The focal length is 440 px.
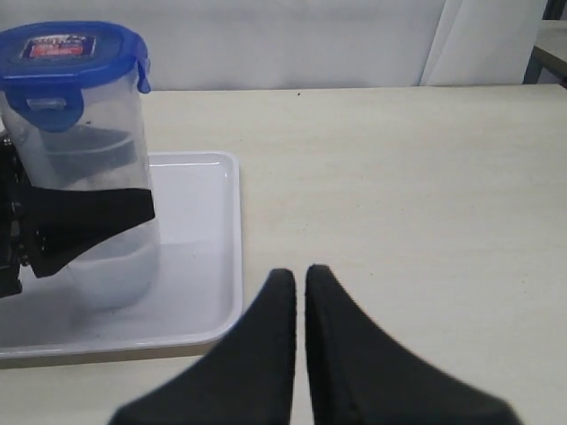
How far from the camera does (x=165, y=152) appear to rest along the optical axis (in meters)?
0.523

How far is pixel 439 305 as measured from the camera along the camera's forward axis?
36.2 centimetres

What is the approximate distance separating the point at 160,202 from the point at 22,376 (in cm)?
20.4

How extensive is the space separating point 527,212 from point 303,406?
1.067ft

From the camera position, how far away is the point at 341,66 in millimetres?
714

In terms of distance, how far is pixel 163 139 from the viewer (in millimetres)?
573

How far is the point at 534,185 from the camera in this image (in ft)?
1.677

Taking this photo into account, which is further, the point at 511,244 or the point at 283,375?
the point at 511,244

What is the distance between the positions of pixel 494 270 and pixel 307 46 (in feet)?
1.477

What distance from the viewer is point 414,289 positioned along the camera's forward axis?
1.233 ft

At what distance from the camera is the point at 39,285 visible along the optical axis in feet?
1.203

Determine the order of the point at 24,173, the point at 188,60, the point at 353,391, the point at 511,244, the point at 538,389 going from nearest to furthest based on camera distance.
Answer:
the point at 353,391
the point at 24,173
the point at 538,389
the point at 511,244
the point at 188,60

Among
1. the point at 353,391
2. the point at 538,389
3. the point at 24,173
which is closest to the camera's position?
the point at 353,391

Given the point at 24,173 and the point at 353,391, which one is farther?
the point at 24,173

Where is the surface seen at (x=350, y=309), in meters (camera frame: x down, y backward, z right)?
(0.020, -0.091, 0.014)

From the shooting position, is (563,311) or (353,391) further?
(563,311)

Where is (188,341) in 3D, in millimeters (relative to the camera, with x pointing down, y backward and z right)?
(91, -317, -67)

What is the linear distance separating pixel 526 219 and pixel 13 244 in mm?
450

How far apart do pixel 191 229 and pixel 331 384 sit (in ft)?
1.223

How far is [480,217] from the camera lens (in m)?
0.459

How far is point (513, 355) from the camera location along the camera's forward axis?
12.86 inches

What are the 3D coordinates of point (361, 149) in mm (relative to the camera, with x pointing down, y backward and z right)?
(-81, -570, 101)

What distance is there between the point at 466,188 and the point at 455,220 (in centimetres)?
6.9
